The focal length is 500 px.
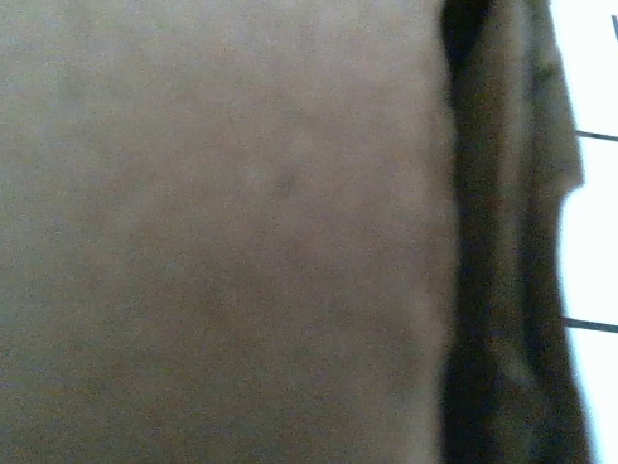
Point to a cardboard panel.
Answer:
(177, 255)

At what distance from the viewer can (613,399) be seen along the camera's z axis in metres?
0.171

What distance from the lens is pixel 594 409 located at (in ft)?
0.553

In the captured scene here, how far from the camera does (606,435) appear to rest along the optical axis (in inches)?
6.47

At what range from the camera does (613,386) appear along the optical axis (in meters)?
0.173

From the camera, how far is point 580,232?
20.7cm

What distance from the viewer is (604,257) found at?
0.661 feet

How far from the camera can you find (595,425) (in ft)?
0.543
